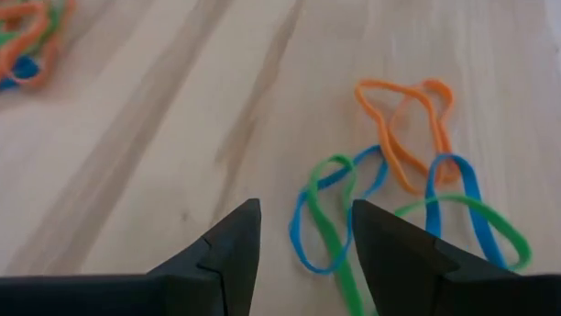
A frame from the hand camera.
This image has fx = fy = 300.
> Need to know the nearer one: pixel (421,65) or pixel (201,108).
It's pixel (201,108).
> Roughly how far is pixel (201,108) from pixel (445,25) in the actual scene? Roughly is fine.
Around 19 cm, point to point.
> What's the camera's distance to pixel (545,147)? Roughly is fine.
Estimated at 17 cm.
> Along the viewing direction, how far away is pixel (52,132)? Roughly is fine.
It's about 14 cm away.
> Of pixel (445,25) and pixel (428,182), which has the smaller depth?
Pixel (428,182).
